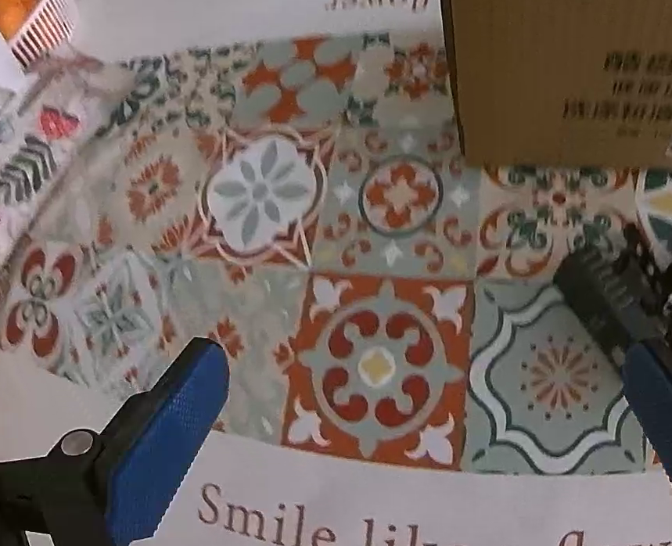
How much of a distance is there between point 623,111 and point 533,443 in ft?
0.554

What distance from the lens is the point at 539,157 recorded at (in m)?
0.244

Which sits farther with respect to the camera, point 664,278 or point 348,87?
point 348,87

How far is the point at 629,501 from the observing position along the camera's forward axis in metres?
0.184

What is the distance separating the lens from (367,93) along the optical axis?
0.314m

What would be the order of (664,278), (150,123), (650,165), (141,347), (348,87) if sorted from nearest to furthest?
1. (664,278)
2. (650,165)
3. (141,347)
4. (348,87)
5. (150,123)

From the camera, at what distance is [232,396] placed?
264 mm

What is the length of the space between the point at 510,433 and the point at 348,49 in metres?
0.286

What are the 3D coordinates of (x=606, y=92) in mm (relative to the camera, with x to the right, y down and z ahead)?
(123, -81, 183)

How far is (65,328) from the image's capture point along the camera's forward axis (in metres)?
0.319

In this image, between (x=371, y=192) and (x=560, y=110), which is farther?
(x=371, y=192)

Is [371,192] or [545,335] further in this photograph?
[371,192]

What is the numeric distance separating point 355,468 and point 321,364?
0.058 metres

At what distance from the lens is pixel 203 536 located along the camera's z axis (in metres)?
0.240

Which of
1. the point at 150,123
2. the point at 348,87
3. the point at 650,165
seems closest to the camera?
the point at 650,165

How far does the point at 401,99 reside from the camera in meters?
0.304

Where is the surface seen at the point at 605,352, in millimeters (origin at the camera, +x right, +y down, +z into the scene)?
(130, 43, 209)

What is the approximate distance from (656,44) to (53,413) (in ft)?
1.379

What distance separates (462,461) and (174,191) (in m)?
0.256

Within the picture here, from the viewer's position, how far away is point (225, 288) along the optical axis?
29.0 centimetres

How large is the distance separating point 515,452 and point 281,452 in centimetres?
12.0

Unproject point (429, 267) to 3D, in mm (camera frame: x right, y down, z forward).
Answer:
(50, -3, 257)

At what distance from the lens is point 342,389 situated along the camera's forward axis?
24.8cm
